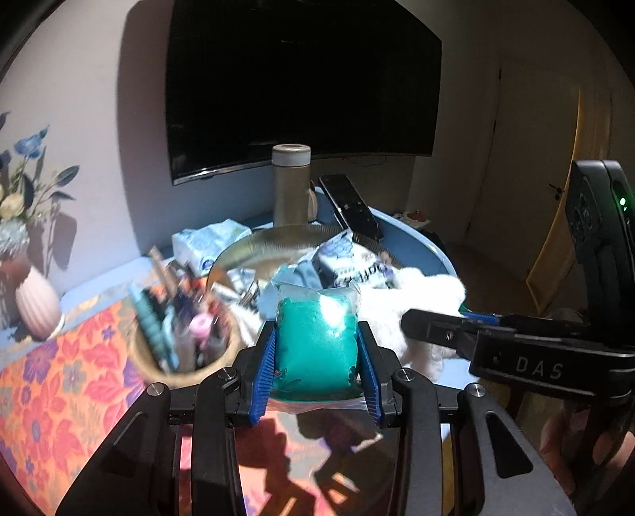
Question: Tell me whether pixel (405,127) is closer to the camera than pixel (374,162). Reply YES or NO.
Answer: YES.

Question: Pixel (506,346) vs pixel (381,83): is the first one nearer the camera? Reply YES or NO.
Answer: YES.

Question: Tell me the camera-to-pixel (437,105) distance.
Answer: I'd estimate 740 millimetres.

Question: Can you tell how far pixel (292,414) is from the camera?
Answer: Around 219 millimetres.

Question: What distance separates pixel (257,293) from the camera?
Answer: Approximately 317 millimetres.

